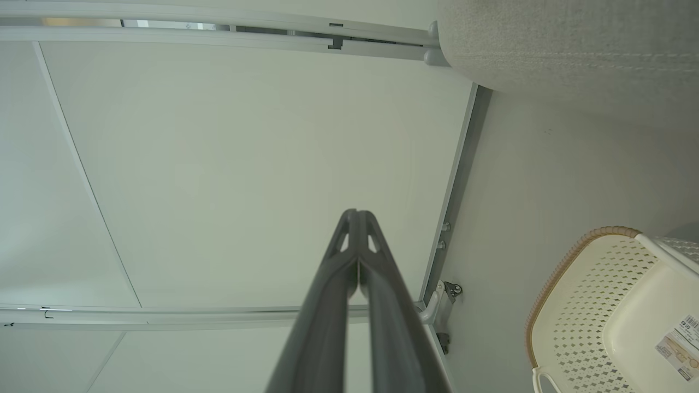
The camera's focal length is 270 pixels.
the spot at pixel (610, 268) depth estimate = 37.8 cm.
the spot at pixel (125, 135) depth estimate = 76.1 cm.
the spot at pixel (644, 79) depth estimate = 15.4 cm.
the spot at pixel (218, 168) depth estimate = 83.0 cm.
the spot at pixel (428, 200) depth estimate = 93.9 cm.
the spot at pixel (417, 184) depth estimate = 91.0 cm.
